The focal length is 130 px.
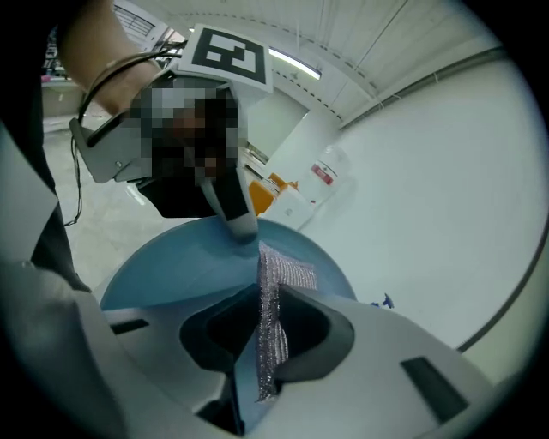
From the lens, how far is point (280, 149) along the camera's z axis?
11.352 feet

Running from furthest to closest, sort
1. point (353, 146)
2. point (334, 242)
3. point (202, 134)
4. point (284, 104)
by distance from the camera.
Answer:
point (284, 104) > point (353, 146) > point (334, 242) > point (202, 134)

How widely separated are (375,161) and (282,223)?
86.2cm

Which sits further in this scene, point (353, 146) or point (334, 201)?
point (353, 146)

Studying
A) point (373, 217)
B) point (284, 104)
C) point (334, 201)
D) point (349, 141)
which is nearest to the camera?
point (373, 217)

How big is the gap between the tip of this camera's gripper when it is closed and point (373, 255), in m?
0.470

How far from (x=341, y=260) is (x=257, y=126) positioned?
13.701 ft

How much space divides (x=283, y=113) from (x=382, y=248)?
13.740 ft

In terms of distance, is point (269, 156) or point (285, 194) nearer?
point (285, 194)

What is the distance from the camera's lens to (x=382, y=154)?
701mm

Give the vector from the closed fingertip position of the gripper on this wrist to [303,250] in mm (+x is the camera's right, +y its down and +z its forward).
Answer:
(45, -16, 44)

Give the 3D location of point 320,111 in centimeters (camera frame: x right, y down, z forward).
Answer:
(137.4, -305.3, 287.3)

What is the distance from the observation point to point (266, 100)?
9.851 feet

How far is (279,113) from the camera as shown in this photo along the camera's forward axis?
3130 mm

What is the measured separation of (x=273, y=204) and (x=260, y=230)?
3.293 ft

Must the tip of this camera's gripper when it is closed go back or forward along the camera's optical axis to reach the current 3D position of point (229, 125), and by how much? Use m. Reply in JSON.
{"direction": "back", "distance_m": 0.037}

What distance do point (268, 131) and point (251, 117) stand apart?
0.692 m

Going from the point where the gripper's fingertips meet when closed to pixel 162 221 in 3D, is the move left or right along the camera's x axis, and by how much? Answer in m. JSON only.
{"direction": "left", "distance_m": 0.988}

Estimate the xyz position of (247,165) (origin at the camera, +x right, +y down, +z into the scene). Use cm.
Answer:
(-72.0, -162.3, 370.1)

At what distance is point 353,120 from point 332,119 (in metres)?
0.891

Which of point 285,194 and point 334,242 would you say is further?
point 285,194

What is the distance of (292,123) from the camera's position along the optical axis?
10.462 feet

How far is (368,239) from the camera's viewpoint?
0.447 metres

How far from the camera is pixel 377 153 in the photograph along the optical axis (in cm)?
76.4

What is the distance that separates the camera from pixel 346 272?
0.439m

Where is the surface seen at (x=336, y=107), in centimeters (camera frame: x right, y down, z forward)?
(166.6, -286.5, 247.9)

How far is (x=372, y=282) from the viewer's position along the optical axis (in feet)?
1.055
